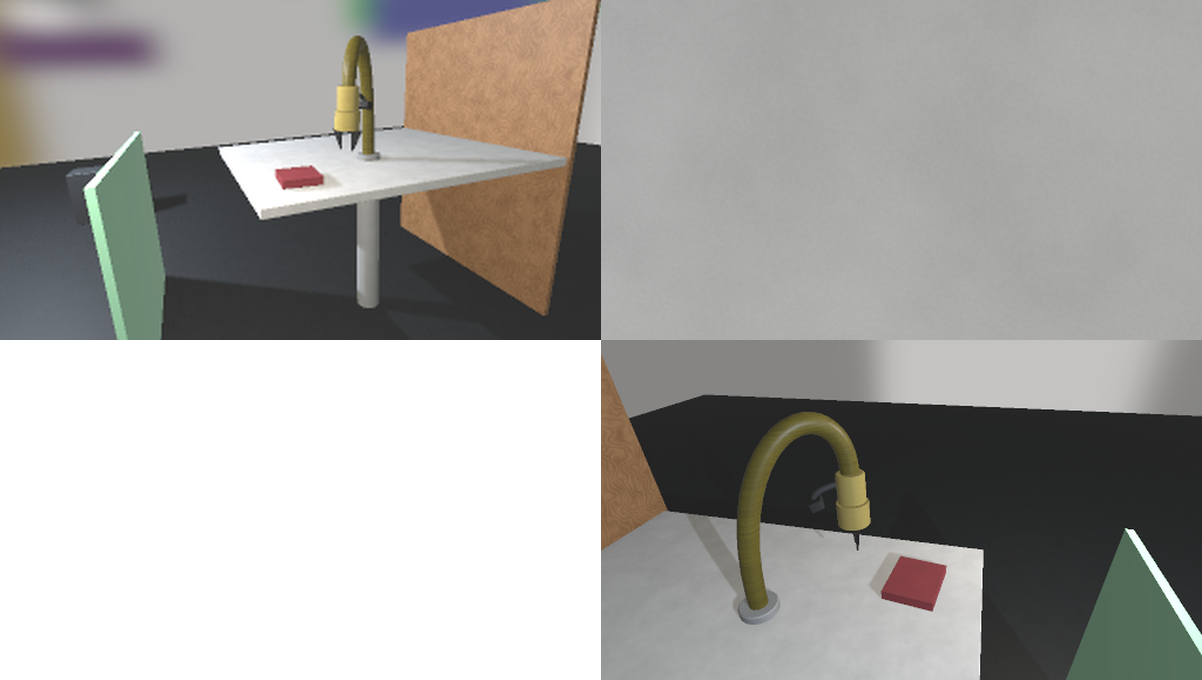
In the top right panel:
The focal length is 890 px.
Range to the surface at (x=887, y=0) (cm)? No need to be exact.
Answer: I'd say 21 cm.
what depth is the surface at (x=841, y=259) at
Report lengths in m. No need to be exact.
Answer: Its depth is about 0.22 m.
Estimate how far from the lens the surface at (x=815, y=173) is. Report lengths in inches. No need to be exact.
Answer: The surface at (x=815, y=173) sits about 9 in away.
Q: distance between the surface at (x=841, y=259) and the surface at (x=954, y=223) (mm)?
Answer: Just about 30 mm.
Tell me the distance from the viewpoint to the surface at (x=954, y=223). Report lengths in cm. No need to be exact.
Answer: It's about 21 cm away.
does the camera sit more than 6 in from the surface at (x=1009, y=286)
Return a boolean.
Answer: True
